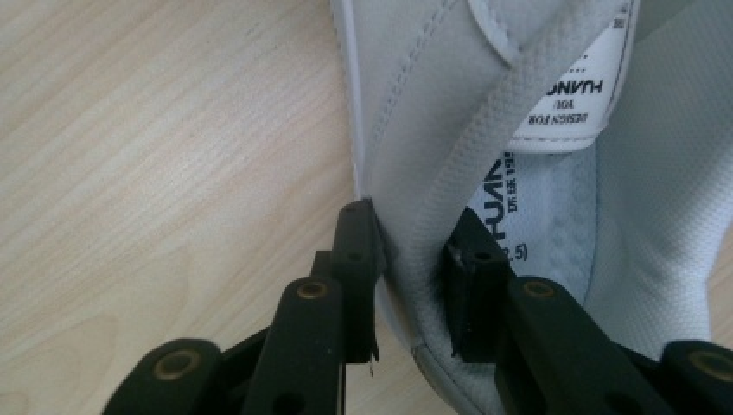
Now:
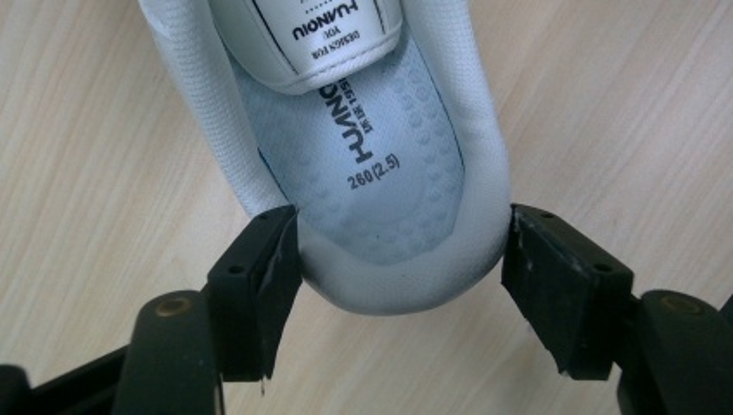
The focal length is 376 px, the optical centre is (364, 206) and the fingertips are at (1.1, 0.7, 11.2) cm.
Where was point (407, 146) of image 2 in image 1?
[542, 241]
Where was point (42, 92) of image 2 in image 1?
out of view
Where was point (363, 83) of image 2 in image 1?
[529, 159]
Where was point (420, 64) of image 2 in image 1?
[592, 164]
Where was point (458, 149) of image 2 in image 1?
[592, 267]
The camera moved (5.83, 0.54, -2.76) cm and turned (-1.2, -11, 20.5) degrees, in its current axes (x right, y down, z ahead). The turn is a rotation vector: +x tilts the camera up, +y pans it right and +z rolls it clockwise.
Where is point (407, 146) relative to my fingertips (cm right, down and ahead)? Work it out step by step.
Same point in image 1: (542, 241)
Lens distortion: small
With the camera's turn undone = (542, 241) rotated by (1.2, 11, -20.5) degrees = (639, 151)
Disparity in x = 639 - 407 = 232 px
Pixels from centre = 639 - 364 = 275 px
Depth = (focal length * move right - pixels from centre * move ahead) / disparity = (376 * 5.83 - 275 * (-2.76)) / 232 = (2192.08 - (-759)) / 232 = 2951.08 / 232 = 12.7 cm
Right of the camera = (x - centre x) * depth / focal length = (407 - 364) * 12.7 / 376 = 1.5 cm
Down from the camera = (y - centre y) * depth / focal length = (146 - 206) * 12.7 / 376 = -2.0 cm
From the fingertips = (right, down, depth) - fingertips = (1.5, -2.0, 12.7) - (1.1, 0.7, 11.2) = (0.4, -2.7, 1.5) cm
Between the fingers? no
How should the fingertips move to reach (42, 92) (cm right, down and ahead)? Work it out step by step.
Same point in image 1: out of view, so can't triangulate
Depth ≈ 18.4 cm
Right of the camera ≈ -16.0 cm
Down from the camera ≈ -5.7 cm
From the fingertips = (right, down, depth) - fingertips = (-16.0, -5.7, 18.4) - (1.1, 0.7, 11.2) = (-17.1, -6.4, 7.2) cm
Between the fingers? no
